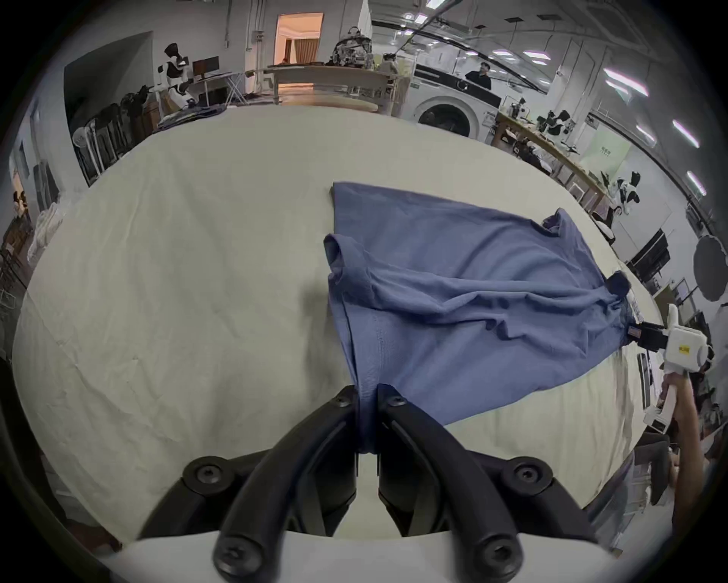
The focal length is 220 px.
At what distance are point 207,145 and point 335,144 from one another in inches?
11.77

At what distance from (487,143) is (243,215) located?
162.3cm

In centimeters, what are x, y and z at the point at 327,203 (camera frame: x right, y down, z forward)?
(-4.7, -11.4, 26.2)

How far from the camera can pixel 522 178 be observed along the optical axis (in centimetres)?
54.8

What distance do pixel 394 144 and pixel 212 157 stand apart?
398 millimetres

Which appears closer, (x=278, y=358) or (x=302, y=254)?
(x=278, y=358)

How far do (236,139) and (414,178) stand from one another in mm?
399

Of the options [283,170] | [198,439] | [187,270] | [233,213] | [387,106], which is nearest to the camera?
[198,439]

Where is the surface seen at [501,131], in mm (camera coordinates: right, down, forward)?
(965, -1122, 1034)

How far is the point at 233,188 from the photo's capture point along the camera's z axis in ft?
0.822

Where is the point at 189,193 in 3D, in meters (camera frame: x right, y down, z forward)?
(-0.264, -0.148, 0.233)

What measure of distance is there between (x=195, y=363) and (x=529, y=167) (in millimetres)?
1300

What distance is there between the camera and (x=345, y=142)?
1.286 feet

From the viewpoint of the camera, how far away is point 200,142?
1.089 ft

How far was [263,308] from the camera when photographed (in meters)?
0.185

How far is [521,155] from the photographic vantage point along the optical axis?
9.406 ft

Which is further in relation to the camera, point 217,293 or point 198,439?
point 217,293

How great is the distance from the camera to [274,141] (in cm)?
35.3

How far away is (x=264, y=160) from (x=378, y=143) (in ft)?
0.854

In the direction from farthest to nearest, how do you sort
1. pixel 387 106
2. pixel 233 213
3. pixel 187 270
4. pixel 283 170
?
pixel 387 106
pixel 283 170
pixel 233 213
pixel 187 270

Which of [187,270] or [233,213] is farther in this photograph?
[233,213]

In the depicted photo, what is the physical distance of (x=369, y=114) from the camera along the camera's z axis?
2.014ft

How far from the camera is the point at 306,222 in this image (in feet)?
0.781
